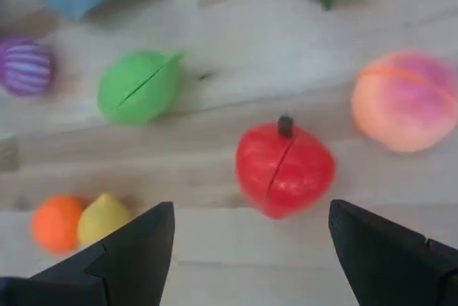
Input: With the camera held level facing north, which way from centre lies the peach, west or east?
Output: east
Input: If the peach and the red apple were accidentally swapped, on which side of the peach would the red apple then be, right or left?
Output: right
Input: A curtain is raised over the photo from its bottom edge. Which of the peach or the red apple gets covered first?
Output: the red apple
